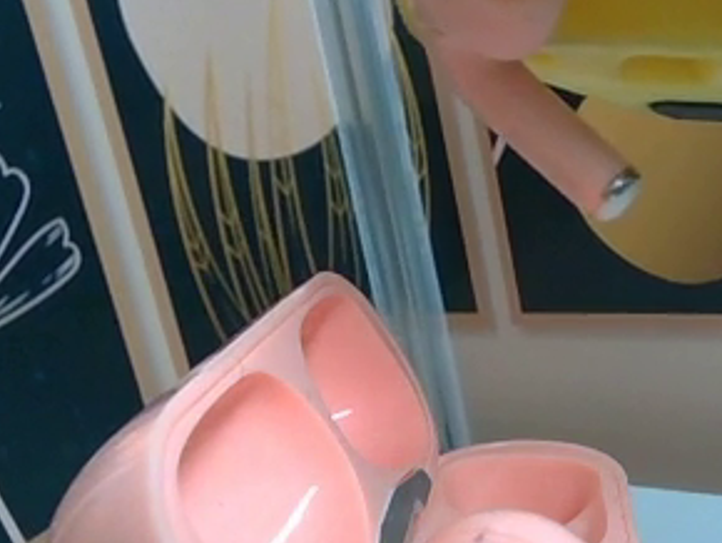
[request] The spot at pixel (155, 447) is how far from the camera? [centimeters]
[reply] 6.1 cm from the camera.
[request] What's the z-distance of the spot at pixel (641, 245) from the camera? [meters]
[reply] I'd say 0.735 m.
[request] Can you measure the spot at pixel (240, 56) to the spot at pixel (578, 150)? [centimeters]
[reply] It comes to 67.6 cm.
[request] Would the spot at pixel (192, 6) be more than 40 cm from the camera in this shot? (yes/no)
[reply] Yes.
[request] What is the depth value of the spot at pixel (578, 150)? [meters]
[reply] Its depth is about 0.088 m.
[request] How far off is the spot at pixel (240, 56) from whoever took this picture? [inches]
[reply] It's 29.1 in away.
